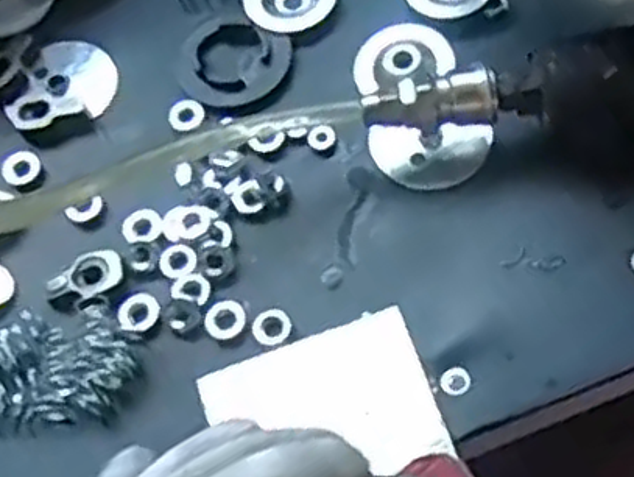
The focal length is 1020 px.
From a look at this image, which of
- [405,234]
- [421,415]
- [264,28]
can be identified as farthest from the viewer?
[264,28]

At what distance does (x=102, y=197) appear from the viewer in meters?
0.398

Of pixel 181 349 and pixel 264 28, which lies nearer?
pixel 181 349

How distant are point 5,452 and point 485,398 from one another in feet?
0.539

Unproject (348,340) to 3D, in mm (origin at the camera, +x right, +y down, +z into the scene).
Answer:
(11, 36, 358)

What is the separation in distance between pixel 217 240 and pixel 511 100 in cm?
12.0

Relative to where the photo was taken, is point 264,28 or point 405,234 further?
point 264,28

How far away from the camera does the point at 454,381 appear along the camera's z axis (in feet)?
1.146

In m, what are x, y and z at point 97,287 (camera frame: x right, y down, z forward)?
(-0.079, 0.017, 0.376)

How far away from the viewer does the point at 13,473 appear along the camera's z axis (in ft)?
1.173

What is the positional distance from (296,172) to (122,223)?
68mm

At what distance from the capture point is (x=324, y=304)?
1.208 feet

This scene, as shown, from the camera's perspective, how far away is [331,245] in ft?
1.245

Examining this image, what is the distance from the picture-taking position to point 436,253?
371mm

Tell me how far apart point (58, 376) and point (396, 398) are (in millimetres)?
117

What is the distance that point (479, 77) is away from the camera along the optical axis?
36.0cm

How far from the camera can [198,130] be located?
1.329 feet

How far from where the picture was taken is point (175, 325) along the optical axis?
370mm

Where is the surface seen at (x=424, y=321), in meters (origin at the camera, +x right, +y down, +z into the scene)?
(0.038, 0.029, 0.359)

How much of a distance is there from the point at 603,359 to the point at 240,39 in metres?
0.194

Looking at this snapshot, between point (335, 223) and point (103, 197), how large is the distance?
0.090 m

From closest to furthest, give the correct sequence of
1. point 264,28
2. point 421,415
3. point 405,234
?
point 421,415, point 405,234, point 264,28

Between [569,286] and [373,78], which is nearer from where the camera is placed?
[569,286]
